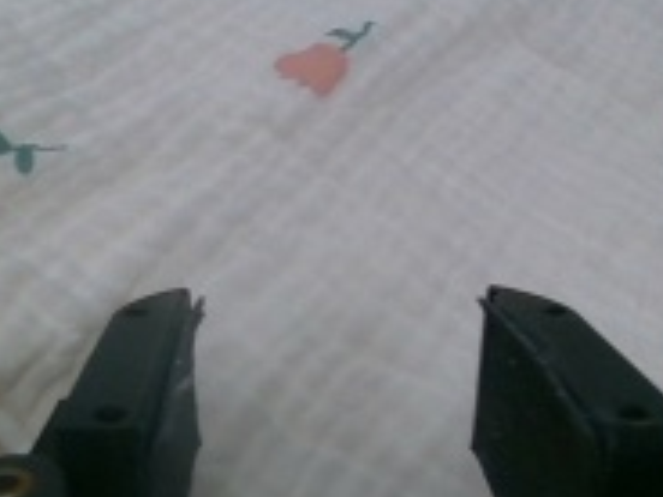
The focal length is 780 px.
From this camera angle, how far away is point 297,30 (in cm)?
17.9

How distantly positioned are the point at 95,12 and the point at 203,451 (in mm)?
99

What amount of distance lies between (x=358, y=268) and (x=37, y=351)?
58 mm

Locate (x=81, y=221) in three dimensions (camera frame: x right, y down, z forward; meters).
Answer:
(-0.043, -0.005, 0.131)

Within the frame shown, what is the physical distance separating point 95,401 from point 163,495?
0.01m

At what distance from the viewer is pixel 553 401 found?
0.07 metres

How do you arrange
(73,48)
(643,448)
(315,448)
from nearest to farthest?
(643,448) < (315,448) < (73,48)

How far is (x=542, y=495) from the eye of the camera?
0.246 feet

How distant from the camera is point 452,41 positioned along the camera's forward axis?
0.612ft

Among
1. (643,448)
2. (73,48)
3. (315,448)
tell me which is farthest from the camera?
(73,48)

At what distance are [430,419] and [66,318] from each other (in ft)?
0.19

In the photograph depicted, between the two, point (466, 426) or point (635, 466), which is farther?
point (466, 426)

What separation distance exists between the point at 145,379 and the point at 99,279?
0.172ft

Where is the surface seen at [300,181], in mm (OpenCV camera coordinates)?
(-6, -13, 152)

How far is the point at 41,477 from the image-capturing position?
65mm

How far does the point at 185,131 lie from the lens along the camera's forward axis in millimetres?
151

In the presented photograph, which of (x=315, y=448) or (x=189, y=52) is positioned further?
(x=189, y=52)

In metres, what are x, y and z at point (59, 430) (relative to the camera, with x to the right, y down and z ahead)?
(-0.024, 0.016, 0.067)

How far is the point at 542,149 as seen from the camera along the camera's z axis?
0.568ft

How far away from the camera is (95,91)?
0.15 m

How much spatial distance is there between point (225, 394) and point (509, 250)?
2.55 inches

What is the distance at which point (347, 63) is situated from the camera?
0.18m

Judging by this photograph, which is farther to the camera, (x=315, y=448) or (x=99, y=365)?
(x=315, y=448)
